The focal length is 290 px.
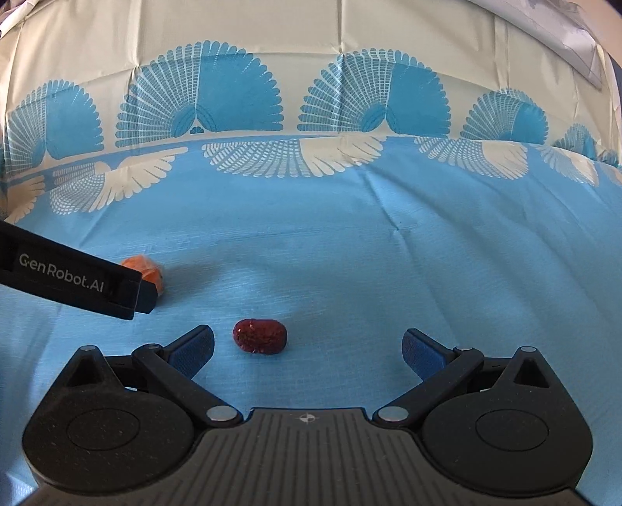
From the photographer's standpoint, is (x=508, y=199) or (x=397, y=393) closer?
(x=397, y=393)

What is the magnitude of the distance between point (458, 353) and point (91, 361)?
124 millimetres

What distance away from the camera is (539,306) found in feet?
0.56

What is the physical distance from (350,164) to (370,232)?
0.433 ft

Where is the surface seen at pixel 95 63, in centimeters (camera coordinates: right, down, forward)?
(-33.7, -31.2, 28.4)

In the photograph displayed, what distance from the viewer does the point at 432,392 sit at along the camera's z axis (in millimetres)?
65

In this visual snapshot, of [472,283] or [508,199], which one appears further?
[508,199]

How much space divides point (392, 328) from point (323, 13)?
1.439ft

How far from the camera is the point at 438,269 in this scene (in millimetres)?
209

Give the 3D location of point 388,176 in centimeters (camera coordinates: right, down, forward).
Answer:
(9.2, -9.7, 31.7)

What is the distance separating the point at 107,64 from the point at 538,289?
611mm

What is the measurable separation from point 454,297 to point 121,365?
19.8 centimetres

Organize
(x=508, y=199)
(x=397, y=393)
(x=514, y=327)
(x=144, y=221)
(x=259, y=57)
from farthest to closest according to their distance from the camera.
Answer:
(x=259, y=57) > (x=508, y=199) > (x=144, y=221) > (x=514, y=327) > (x=397, y=393)

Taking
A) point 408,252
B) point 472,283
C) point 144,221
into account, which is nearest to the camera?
point 472,283

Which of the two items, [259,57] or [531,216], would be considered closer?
[531,216]

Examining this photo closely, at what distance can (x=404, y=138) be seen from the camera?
40.7 centimetres

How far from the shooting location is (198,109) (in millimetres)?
369

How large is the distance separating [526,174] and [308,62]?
15.02 inches

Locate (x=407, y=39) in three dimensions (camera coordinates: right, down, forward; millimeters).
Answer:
(157, -353, 347)

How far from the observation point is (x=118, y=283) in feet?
0.35

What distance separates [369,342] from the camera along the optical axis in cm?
16.6

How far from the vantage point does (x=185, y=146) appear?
0.39 metres

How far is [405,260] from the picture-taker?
0.720 ft
